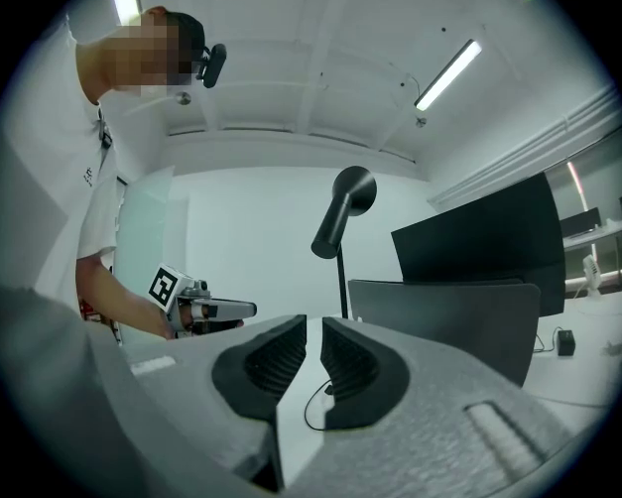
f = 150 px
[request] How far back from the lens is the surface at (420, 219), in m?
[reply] It's about 2.286 m away.
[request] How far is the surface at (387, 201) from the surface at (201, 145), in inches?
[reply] The distance is about 126.8 in.
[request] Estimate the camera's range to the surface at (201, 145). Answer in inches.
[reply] 73.7 in, roughly.
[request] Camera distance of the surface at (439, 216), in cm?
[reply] 42.7 cm.
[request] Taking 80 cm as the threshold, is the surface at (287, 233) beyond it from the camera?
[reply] Yes.
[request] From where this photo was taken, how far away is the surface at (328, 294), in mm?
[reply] Close to 1718 mm.
